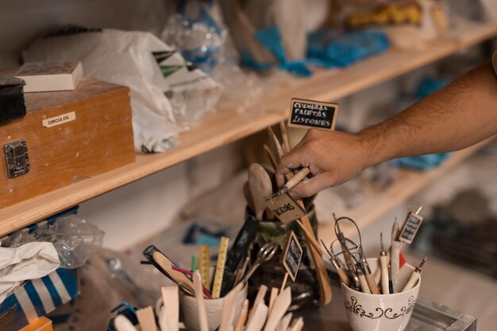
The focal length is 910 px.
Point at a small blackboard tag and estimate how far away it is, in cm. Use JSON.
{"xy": [313, 114], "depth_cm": 152.6}
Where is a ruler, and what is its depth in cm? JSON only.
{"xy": [220, 267], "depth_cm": 152.6}
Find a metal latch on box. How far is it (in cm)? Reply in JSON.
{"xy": [17, 158], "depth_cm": 137.0}
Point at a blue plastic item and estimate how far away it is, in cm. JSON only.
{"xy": [344, 47], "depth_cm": 219.8}
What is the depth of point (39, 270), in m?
1.402
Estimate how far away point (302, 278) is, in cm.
161.3
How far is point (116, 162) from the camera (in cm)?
153.4
